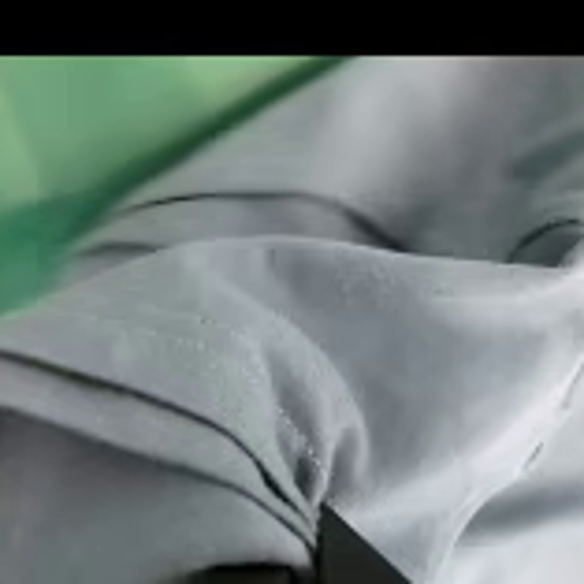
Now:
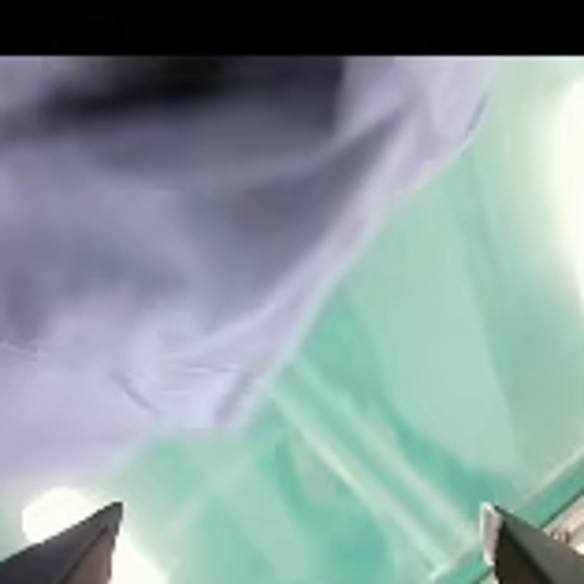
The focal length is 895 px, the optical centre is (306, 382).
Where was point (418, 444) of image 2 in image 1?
out of view
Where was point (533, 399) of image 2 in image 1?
out of view
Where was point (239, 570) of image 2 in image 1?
out of view
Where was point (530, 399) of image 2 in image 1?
out of view
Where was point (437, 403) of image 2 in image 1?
out of view
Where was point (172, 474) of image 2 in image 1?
out of view
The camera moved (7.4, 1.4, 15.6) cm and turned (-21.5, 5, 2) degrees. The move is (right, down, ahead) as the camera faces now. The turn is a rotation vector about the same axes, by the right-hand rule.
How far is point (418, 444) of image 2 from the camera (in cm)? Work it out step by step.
In image 1: out of view, so can't triangulate
Depth by eye ≈ 33.0 cm
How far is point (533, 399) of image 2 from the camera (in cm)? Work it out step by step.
In image 1: out of view, so can't triangulate
Depth by eye ≈ 35.2 cm
